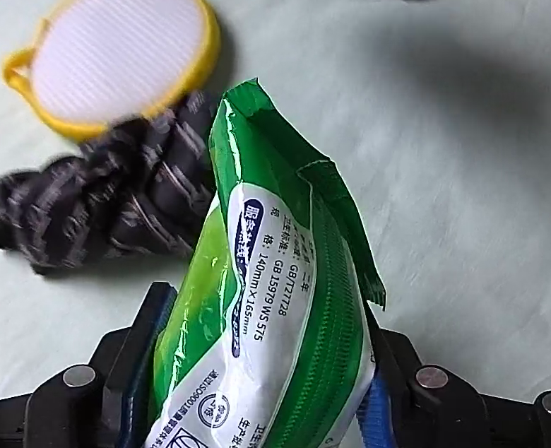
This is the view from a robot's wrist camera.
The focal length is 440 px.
* **deeper of the surface at (405, 107) and the surface at (146, 119):** The surface at (405, 107)
* **depth at the surface at (76, 294):** 191mm
* **sensor-to-surface at (187, 33) distance:** 216mm
* **the surface at (15, 431) z distance from camera:** 67mm
* **the surface at (389, 217) depth (from camera):** 195mm
* **measured depth of the surface at (39, 69):** 213mm
